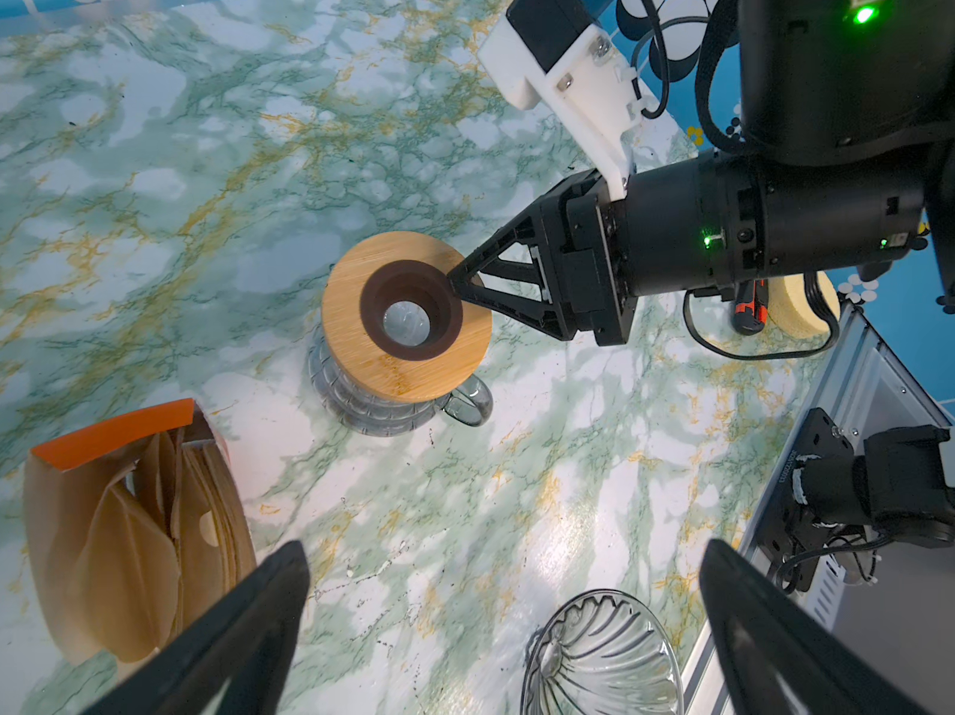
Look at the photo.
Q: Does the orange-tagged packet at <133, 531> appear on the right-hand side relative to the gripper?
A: No.
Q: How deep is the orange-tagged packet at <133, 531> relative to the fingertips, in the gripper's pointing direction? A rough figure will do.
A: 6 centimetres.
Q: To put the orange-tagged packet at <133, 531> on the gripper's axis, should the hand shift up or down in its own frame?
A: Down.
